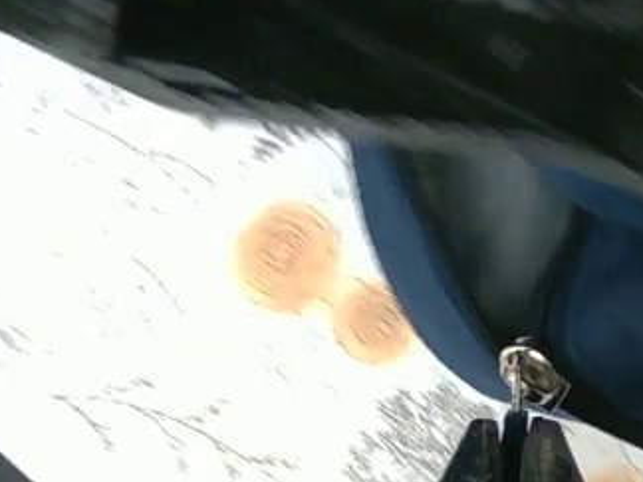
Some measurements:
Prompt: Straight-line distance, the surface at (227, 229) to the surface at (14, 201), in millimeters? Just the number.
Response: 82

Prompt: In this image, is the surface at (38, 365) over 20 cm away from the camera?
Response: Yep.

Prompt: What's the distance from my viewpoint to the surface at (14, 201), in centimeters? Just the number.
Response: 34.6

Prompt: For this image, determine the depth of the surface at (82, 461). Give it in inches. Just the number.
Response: 12.3

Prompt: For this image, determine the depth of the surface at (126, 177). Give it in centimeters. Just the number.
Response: 33.6

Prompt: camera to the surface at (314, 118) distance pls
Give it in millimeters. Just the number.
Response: 90

